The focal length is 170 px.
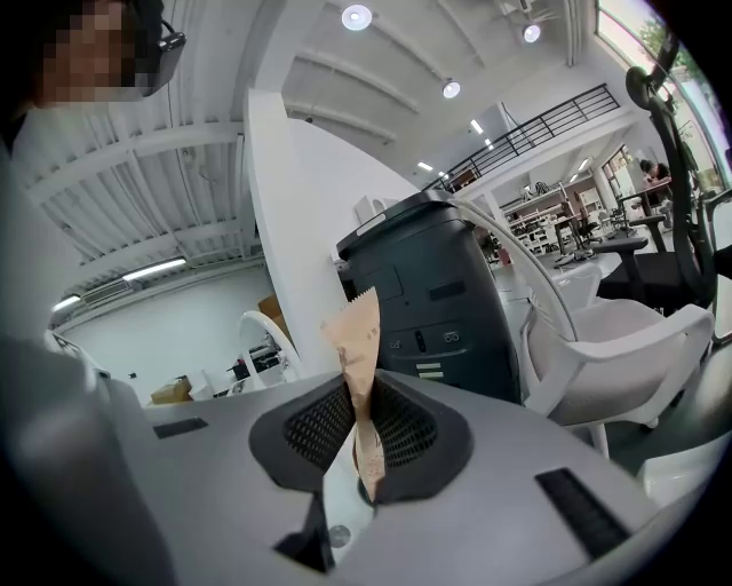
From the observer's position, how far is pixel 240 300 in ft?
10.885

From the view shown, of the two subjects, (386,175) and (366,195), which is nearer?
(366,195)

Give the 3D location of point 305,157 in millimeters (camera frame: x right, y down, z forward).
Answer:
(-764, -1632, 1802)

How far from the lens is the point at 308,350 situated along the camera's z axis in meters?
0.593

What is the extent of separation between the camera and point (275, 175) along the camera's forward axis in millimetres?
653

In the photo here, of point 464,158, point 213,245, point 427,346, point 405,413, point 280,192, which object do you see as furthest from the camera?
point 464,158

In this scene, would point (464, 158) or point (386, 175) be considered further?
point (464, 158)

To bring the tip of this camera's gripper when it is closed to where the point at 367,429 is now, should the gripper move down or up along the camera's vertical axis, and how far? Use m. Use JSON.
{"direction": "down", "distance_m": 0.044}

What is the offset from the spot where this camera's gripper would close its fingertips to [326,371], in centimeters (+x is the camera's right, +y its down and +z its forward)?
(-14.6, 26.2, 50.2)

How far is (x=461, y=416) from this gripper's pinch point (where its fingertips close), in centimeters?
6.8

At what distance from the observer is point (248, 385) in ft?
3.073

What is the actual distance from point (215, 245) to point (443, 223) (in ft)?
12.410

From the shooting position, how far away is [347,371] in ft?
0.313

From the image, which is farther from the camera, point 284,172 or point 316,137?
point 316,137

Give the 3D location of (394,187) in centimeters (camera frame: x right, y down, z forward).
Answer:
(44.0, -165.5, 259.7)

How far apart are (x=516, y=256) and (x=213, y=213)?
3.148 metres

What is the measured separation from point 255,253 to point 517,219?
6791 mm

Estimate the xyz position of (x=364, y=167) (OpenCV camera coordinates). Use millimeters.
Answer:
(-45, -1846, 2352)

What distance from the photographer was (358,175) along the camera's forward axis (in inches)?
87.64

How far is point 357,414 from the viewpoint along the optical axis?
9.9cm

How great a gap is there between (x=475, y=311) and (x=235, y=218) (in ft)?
10.660

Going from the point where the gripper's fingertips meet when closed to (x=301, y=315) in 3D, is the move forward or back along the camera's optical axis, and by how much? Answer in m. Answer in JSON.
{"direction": "forward", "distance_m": 0.502}

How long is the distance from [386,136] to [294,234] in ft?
19.727

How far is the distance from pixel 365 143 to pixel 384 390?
21.274ft

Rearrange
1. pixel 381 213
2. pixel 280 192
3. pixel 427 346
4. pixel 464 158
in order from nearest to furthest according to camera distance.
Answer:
1. pixel 381 213
2. pixel 427 346
3. pixel 280 192
4. pixel 464 158

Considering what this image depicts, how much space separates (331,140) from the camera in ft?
7.063

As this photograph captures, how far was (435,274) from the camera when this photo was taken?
0.540m
